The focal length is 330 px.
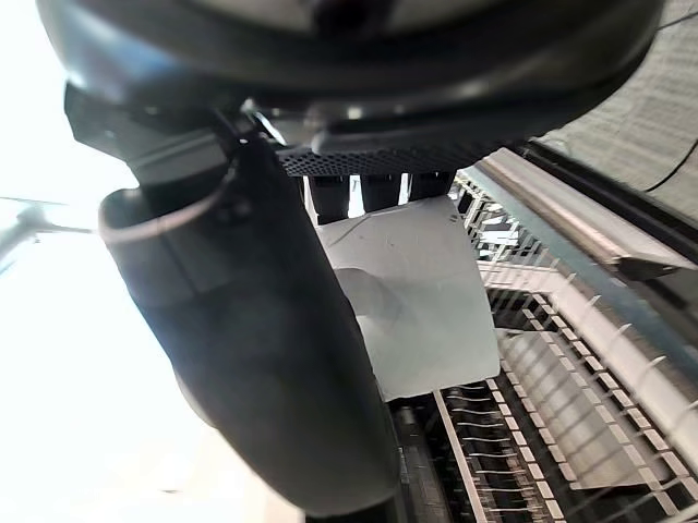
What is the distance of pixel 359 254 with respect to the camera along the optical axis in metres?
0.12

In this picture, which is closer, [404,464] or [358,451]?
[358,451]

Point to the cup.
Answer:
(419,293)

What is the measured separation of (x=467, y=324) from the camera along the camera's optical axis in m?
0.11

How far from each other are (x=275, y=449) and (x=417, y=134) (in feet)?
0.20

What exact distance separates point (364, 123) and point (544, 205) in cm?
22.9

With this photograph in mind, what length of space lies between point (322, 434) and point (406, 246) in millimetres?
71

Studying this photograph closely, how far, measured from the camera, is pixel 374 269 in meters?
0.11

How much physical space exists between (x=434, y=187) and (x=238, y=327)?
0.09 metres

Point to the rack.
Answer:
(544, 414)

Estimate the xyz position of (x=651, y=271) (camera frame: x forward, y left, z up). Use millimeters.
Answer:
(177, -162, -2)

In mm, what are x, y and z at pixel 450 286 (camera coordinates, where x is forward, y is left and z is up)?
(110, -33, -6)

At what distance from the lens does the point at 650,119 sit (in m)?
0.72

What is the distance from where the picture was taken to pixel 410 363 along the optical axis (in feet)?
0.37

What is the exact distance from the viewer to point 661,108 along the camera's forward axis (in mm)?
699

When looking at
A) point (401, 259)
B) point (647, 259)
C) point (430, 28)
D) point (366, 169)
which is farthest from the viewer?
point (647, 259)

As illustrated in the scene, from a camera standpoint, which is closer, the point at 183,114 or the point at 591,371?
the point at 183,114

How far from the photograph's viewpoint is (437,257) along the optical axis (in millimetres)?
113

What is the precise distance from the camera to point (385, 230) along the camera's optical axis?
0.12 m
